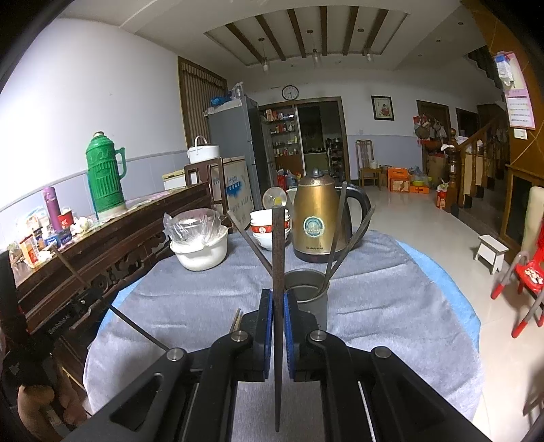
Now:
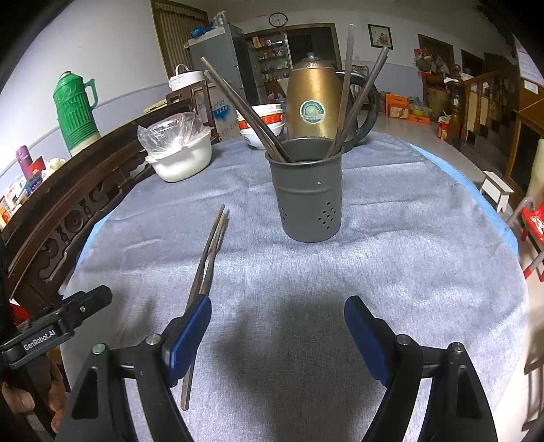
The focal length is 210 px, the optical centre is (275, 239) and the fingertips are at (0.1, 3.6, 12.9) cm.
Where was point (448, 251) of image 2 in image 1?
[408, 347]
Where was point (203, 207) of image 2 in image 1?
[221, 304]
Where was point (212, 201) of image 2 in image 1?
[229, 300]
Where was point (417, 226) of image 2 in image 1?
[385, 329]
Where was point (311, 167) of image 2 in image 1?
[304, 303]
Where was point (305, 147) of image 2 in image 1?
[303, 276]
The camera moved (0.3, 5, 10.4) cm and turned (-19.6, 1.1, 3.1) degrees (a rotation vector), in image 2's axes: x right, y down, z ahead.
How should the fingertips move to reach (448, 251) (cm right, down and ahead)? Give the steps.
Match in image 1: (408, 347)
Lens distortion: too large to triangulate
Depth ≈ 18.4 cm
Right of the camera ≈ 20.5 cm
Down from the camera ≈ 1.4 cm
From the fingertips = (right, down, depth) - fingertips = (20.5, 1.4, 18.4) - (0.1, 3.6, 12.9) = (20.4, -2.2, 5.5) cm
Is that point where the fingertips would close? no
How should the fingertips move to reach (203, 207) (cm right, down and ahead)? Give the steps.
Match in image 1: (221, 304)
Lens distortion: too large to triangulate
Depth ≈ 33.8 cm
Right of the camera ≈ -12.2 cm
Down from the camera ≈ -5.5 cm
From the fingertips = (right, down, depth) - fingertips = (-12.2, -5.5, 33.8) - (0.1, 3.6, 12.9) = (-12.3, -9.1, 20.9) cm
Is that point where the fingertips would close? no
